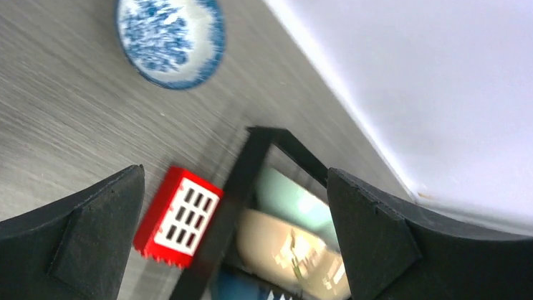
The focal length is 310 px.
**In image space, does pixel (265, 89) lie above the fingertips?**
Yes.

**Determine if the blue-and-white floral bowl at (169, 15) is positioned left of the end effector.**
Yes.

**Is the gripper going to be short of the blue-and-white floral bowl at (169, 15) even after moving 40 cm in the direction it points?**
No.

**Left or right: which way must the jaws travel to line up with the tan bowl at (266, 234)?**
It's right for the tan bowl at (266, 234).

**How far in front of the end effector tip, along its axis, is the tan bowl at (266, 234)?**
Around 2.3 in to go.

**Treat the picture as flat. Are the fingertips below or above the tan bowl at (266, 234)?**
In the picture, the fingertips are above the tan bowl at (266, 234).

